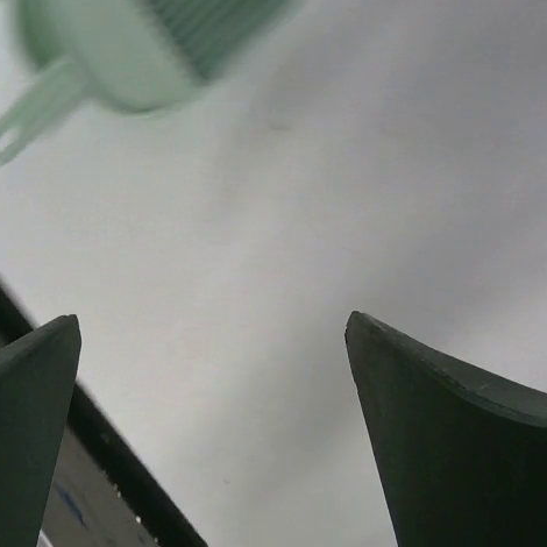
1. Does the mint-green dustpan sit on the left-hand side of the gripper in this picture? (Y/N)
Y
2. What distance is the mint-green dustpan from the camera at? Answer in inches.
10.5in.
